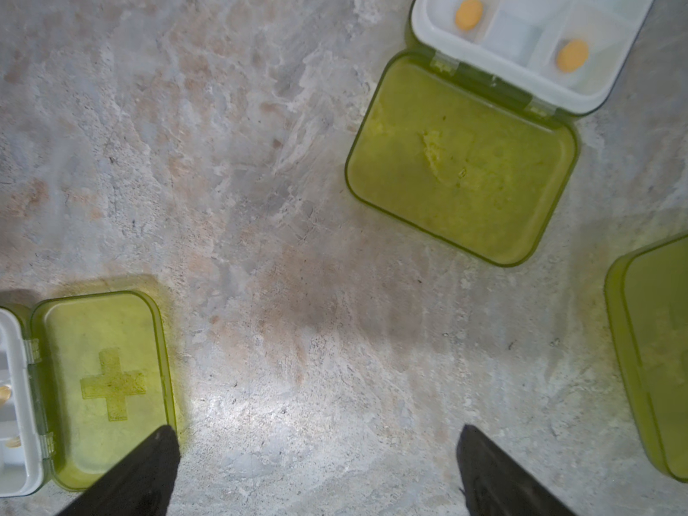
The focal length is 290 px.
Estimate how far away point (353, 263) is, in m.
0.156
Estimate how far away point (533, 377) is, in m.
0.155
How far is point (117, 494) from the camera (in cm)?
6.6
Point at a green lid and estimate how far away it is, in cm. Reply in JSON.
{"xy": [459, 162], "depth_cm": 14.9}
